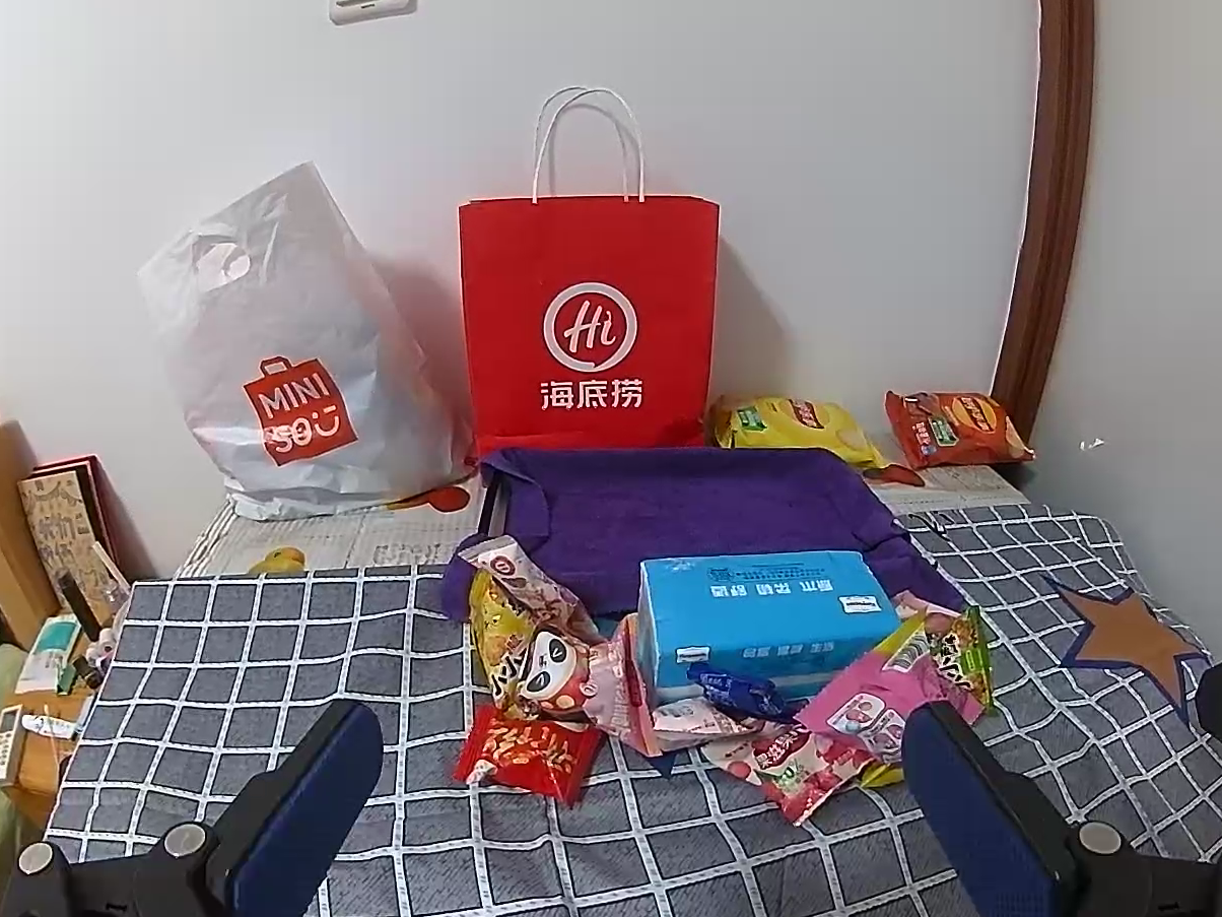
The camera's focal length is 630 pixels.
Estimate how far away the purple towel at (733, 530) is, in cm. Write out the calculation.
Real size ≈ 32.8 cm
Endpoints: (506, 532), (903, 530)
Size in the image = √((903 - 506)² + (532 - 530)²) = 397 px
Distance = focal length · real size / size in the image = 630 · 32.8 / 397 = 52.1 cm
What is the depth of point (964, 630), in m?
0.355
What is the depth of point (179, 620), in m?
0.381
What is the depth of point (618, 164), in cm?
55.2
